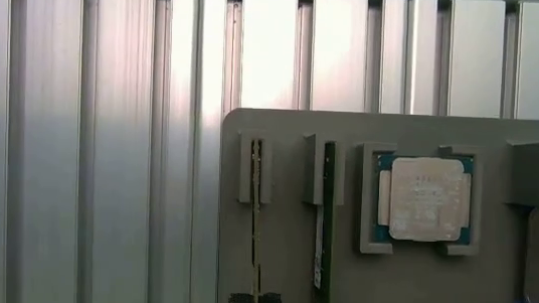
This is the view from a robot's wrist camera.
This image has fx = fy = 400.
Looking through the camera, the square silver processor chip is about 0.205 m away.
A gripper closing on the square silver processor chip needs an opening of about 0.042 m.
